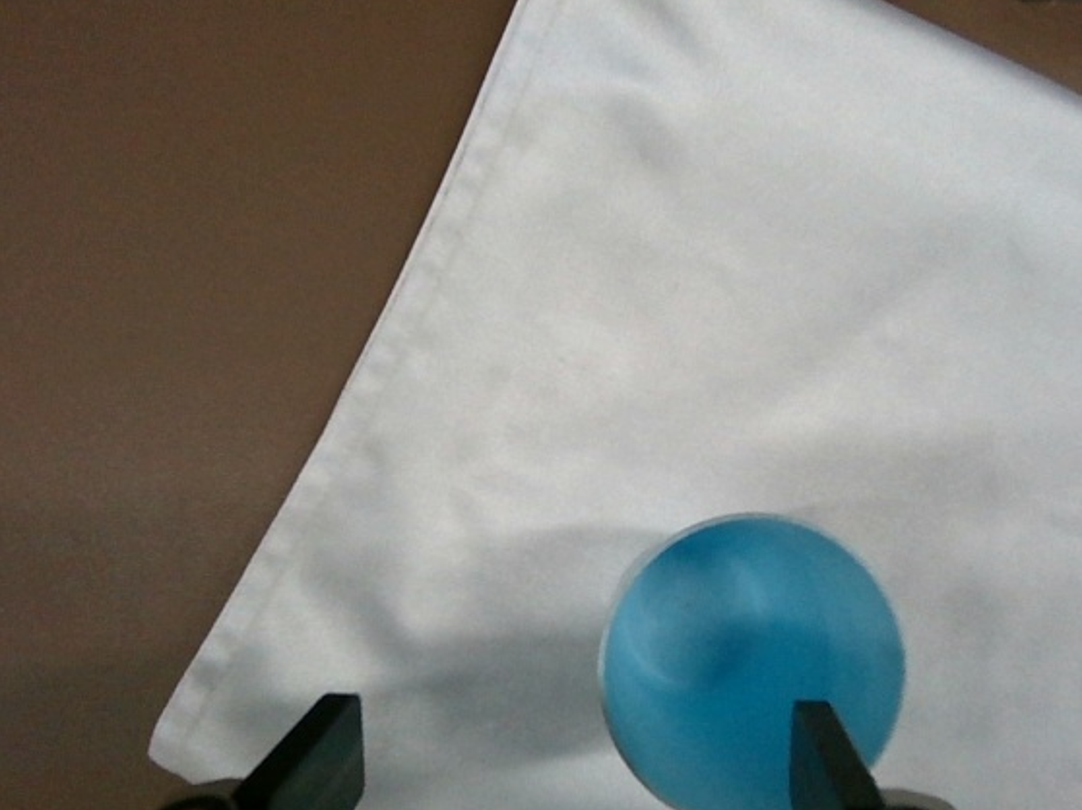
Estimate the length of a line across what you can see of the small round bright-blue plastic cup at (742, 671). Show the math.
Actual span ~ 7.7 cm
Endpoints: (623, 754), (874, 581)
Span in the image = sqrt((874 - 623)**2 + (754 - 581)**2) = 305 px
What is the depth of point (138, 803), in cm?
24.4
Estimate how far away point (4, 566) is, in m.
0.245
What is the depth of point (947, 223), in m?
0.280
